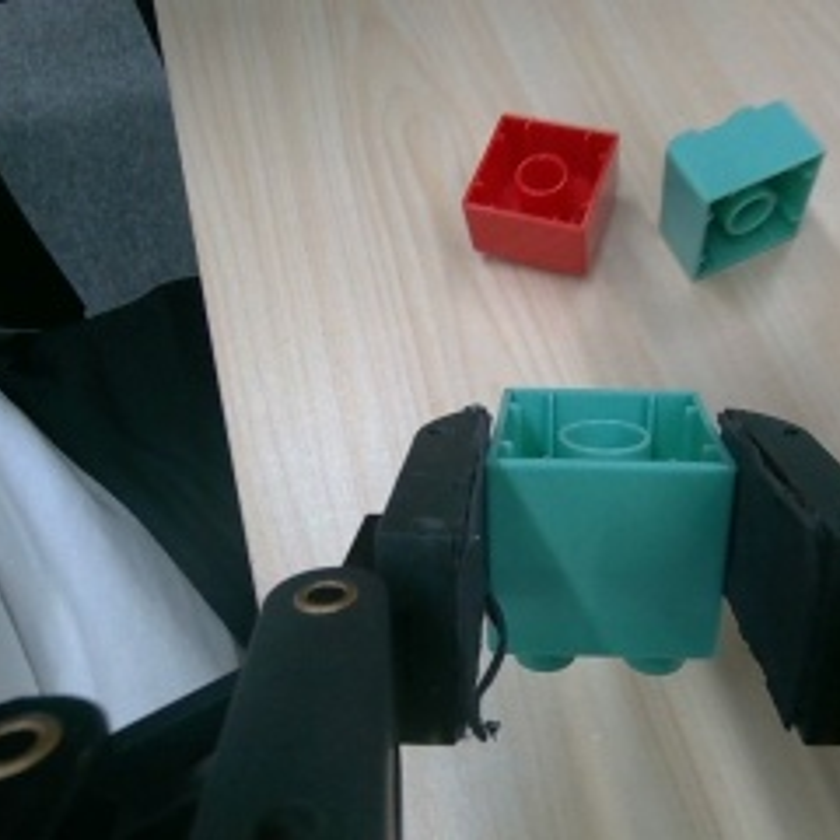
How wide is the teal studded plastic brick near column 743, row 166, for grasping purposes? (in mm) Digits only. -> 38
From the camera, how far is the teal studded plastic brick near column 743, row 166? (in mm) Digits only. -> 174
